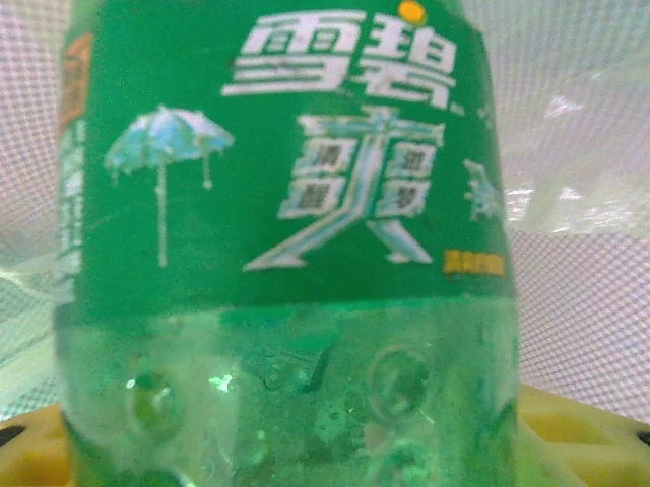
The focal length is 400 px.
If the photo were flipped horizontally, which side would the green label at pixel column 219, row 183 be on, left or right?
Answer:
Right
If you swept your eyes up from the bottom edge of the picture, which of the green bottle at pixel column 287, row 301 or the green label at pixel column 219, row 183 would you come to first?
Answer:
The green bottle
